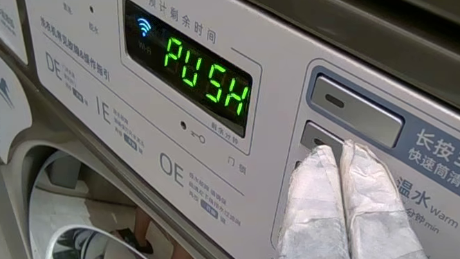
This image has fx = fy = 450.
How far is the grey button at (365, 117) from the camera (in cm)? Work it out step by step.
True size ≈ 2.7 cm
Edge pixels: (313, 89), (398, 135)
Apparent size = √((398 − 313)² + (135 − 89)²) = 97 px
Distance = focal length × true size / apparent size = 450 × 2.7 / 97 = 12.5 cm
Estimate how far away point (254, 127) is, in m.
0.15
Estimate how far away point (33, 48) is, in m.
0.25
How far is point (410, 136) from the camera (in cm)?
12.3
